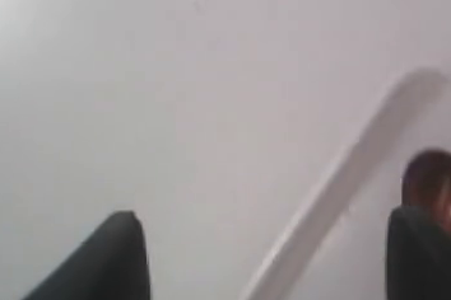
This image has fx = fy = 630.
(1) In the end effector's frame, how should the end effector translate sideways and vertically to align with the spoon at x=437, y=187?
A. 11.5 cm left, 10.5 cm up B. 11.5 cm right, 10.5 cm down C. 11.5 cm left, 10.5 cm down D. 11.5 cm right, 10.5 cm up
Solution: B.
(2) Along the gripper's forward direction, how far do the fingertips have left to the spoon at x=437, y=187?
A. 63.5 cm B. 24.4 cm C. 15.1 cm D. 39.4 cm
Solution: B.
